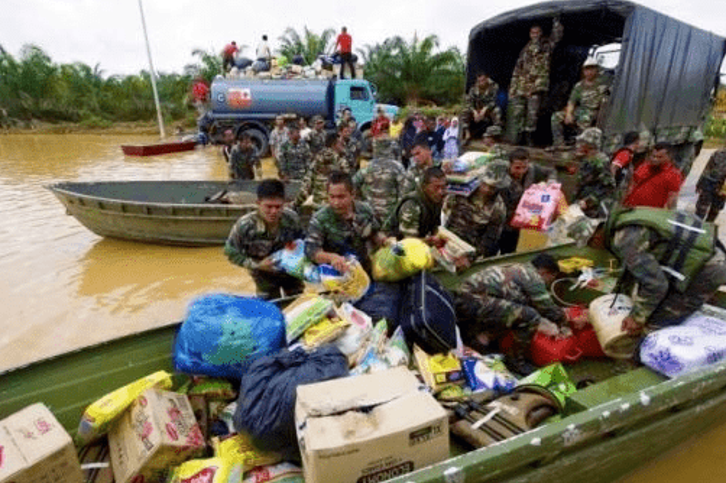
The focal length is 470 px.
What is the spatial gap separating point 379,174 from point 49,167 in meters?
13.3

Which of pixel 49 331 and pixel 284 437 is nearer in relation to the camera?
pixel 284 437

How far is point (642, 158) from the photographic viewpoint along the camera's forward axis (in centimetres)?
717

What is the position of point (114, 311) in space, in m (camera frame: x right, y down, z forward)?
(-2.72, 0.77, 5.02)

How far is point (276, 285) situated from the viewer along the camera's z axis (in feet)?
12.7

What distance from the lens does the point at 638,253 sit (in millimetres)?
2979

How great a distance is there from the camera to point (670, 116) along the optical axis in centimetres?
752

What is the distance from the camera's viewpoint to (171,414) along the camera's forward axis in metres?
2.17

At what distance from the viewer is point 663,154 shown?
4.99 metres

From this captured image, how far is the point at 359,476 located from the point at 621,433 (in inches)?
55.9

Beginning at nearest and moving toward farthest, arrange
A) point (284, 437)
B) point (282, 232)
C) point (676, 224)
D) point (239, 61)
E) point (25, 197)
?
point (284, 437), point (676, 224), point (282, 232), point (25, 197), point (239, 61)

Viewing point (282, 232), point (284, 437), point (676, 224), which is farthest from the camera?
point (282, 232)

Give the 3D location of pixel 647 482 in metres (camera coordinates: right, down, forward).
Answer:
(1.67, 1.42, 2.81)

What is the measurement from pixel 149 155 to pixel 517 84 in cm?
1330

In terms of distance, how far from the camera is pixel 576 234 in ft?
14.8

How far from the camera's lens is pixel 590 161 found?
5242mm

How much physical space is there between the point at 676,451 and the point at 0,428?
367 cm

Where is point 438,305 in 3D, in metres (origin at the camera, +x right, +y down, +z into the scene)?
(0.49, 0.42, 3.07)

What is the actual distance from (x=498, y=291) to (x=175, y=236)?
15.9 feet

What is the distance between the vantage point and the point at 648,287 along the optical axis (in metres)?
2.95

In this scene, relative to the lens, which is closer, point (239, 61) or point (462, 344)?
point (462, 344)

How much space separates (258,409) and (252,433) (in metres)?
0.10

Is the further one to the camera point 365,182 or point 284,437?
point 365,182
